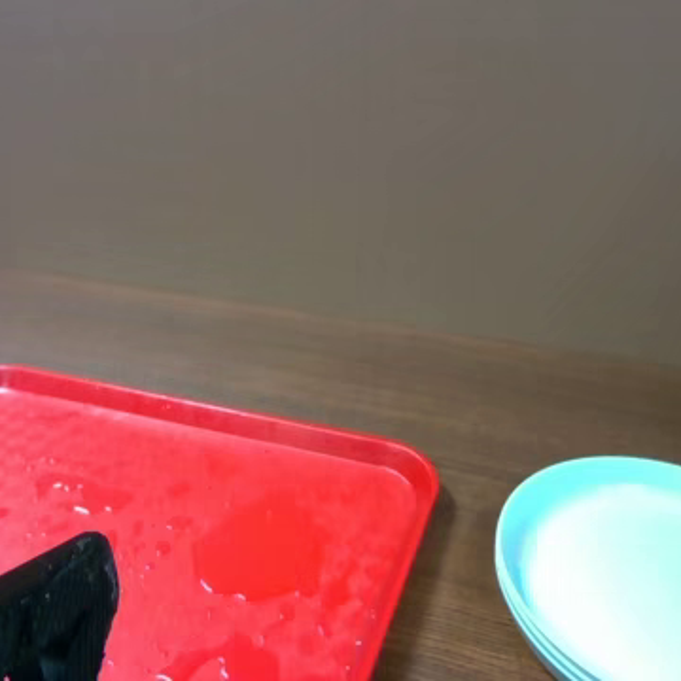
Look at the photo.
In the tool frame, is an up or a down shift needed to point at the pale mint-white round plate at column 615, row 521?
down
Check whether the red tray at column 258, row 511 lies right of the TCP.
no
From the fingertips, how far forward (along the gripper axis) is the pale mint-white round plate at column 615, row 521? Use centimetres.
roughly 21.6 cm
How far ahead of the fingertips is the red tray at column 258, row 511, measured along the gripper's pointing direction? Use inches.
roughly 8.8 in
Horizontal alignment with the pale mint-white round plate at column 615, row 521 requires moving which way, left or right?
right
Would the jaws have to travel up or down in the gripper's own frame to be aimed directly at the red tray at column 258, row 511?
down
